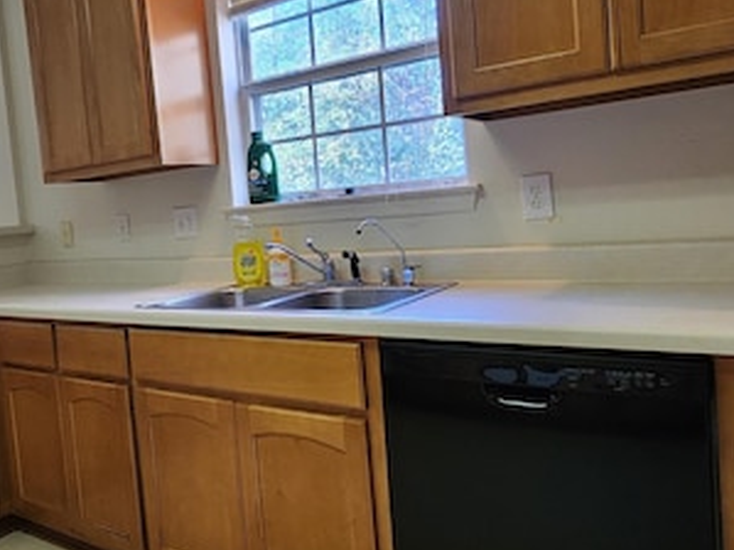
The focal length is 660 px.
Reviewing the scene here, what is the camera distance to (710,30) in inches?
53.8

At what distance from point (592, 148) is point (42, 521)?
2.14m

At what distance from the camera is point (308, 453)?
162cm

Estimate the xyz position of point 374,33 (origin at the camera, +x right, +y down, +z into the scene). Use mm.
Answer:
(8, -784, 2134)

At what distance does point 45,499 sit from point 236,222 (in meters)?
1.19

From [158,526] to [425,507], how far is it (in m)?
0.90

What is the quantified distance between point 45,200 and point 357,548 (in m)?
2.21

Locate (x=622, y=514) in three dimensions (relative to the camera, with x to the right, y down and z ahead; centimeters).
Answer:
(43, 42, 128)

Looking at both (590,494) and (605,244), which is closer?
(590,494)

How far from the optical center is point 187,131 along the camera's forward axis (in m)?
2.23

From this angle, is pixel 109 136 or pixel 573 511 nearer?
pixel 573 511

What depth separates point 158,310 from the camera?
180cm

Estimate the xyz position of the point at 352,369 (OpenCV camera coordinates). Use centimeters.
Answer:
(-5, 21, 152)

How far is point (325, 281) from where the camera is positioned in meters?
2.15

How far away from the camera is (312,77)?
87.8 inches

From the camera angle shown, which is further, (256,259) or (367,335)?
(256,259)

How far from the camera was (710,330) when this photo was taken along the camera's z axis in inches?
47.2

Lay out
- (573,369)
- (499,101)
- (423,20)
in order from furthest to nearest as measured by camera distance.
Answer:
(423,20)
(499,101)
(573,369)

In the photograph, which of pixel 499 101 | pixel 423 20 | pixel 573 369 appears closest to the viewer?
pixel 573 369

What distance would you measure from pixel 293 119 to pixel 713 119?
1.25 meters

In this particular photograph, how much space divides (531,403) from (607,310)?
0.83 feet

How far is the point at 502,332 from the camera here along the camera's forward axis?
52.4 inches

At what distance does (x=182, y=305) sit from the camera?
2007mm
